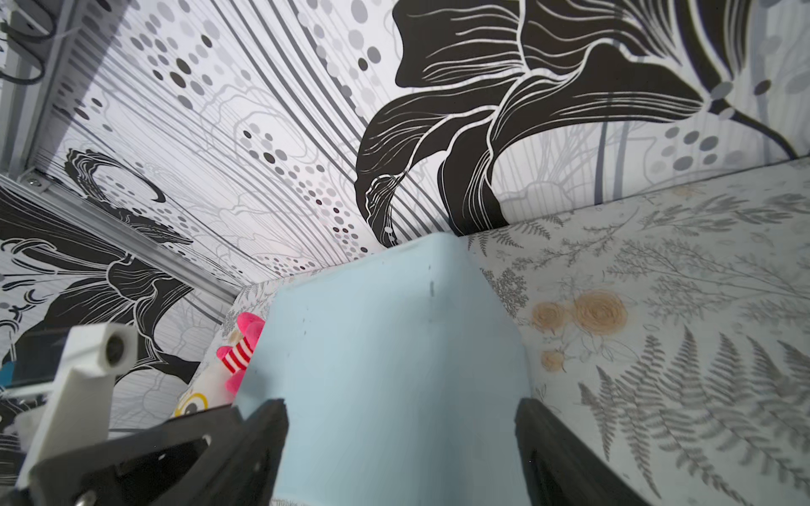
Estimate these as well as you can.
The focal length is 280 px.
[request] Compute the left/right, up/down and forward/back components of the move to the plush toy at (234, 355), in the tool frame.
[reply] Left: 10.0 in / down: 9.2 in / forward: 10.0 in.
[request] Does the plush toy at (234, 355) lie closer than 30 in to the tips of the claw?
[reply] Yep.
